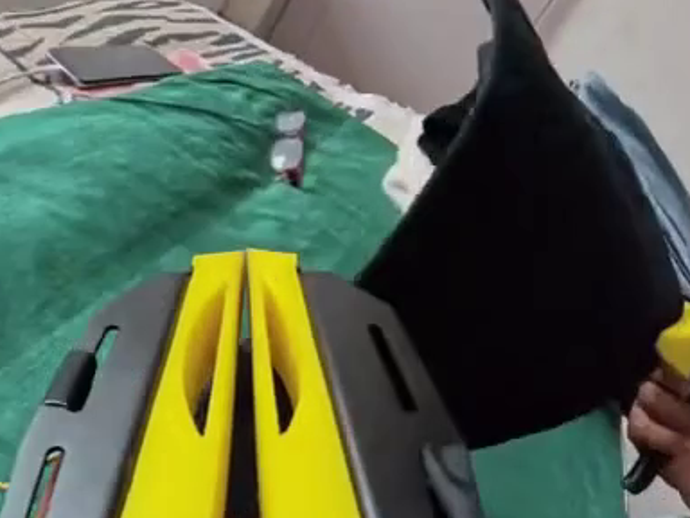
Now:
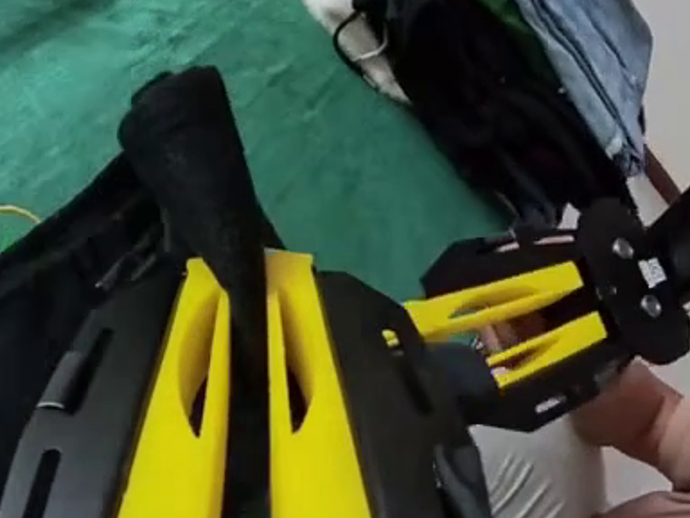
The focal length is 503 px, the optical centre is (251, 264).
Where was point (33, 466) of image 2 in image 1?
on the gripper
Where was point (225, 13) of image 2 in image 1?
[341, 224]
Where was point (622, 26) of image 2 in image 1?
[678, 206]
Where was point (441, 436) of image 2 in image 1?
on the gripper
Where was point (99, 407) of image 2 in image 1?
on the gripper
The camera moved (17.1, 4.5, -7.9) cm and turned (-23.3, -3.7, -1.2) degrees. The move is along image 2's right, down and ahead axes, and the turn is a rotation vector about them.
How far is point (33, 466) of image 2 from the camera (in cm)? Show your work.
In image 1: it moves with the camera, so can't triangulate
Depth ≈ 7.2 cm
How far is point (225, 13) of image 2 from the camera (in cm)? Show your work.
In image 1: (341, 224)
Lens distortion: too large to triangulate
Depth ≈ 56.9 cm
